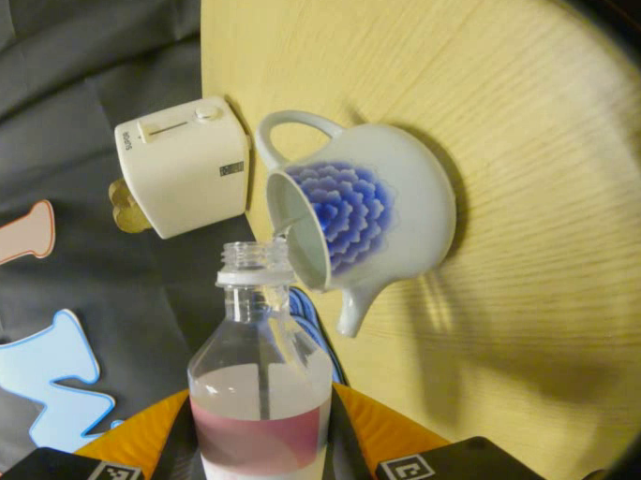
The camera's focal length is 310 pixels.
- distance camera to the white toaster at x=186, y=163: 0.311 meters
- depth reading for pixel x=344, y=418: 0.101 meters
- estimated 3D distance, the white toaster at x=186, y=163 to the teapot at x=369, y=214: 0.264 meters
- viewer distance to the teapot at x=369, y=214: 0.133 meters
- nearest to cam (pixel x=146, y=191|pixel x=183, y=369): Pixel x=146, y=191
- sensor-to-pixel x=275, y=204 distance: 0.179 meters
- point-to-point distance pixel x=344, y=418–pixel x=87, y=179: 0.607 meters
